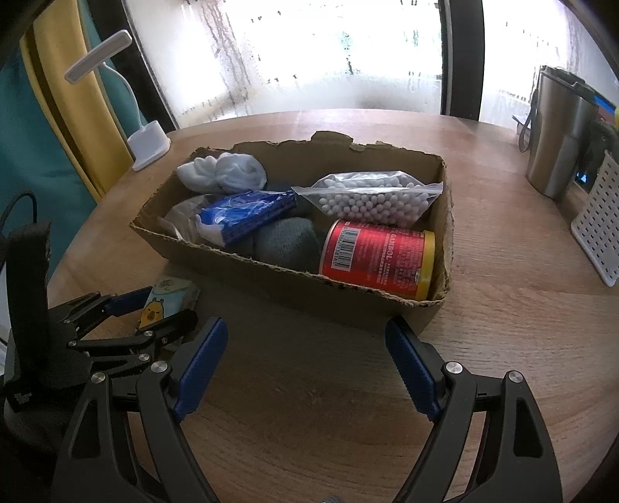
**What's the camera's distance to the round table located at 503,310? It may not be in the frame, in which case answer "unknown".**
5.4 inches

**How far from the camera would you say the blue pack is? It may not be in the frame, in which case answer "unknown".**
6.4 inches

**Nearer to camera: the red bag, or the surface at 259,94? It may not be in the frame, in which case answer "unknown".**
unknown

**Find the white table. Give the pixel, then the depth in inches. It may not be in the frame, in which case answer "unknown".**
unknown

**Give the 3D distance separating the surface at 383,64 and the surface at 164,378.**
21.2 inches

